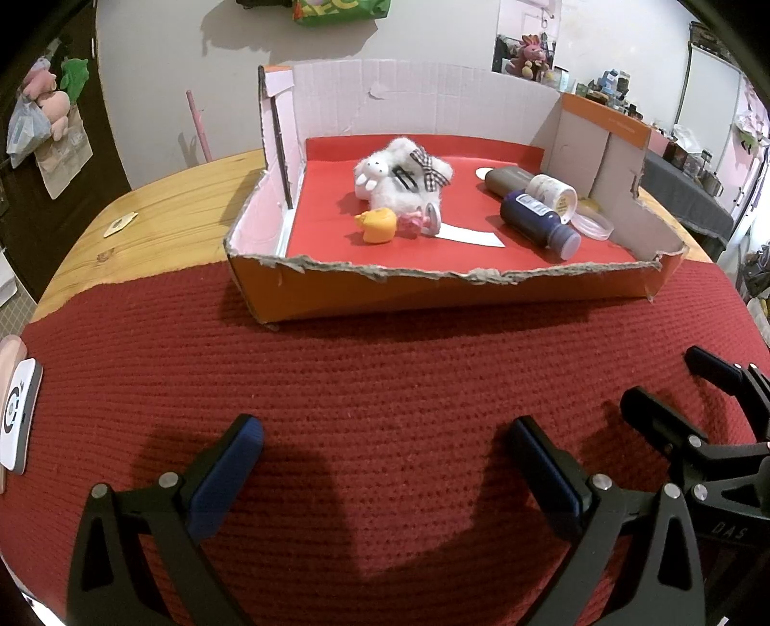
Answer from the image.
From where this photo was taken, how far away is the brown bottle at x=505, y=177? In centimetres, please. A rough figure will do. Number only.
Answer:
21
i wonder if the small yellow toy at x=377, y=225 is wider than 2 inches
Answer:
no
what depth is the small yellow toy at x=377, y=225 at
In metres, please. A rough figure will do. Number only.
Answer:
0.15
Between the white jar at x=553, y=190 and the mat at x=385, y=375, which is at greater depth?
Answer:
white jar
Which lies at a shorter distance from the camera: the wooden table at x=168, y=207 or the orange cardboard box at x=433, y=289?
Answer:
orange cardboard box
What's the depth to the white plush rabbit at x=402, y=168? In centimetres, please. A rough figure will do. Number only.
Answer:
17
